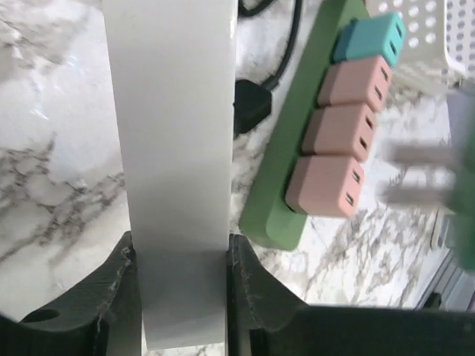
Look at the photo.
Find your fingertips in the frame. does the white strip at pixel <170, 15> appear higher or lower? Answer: Higher
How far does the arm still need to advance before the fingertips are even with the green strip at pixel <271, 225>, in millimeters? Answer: 87 millimeters
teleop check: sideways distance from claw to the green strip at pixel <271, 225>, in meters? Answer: Right: 0.055 meters
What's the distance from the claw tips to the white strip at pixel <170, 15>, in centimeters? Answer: 8.7 centimeters
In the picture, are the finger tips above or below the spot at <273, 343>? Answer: Above
